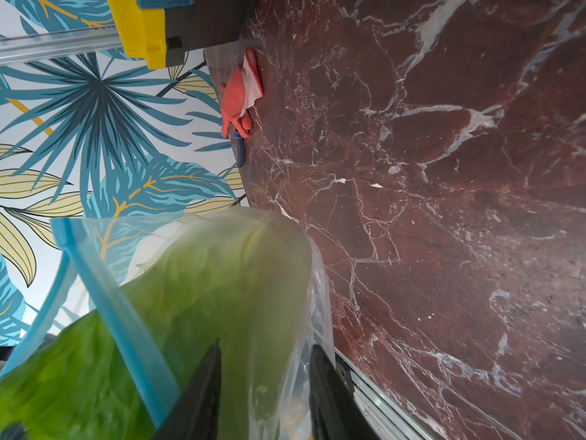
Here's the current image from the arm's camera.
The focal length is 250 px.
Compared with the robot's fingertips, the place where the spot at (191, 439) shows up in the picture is lower.
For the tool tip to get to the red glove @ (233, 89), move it 0.057 meters left, 0.080 meters up and 0.436 meters forward.
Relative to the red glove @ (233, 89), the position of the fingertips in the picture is lower.
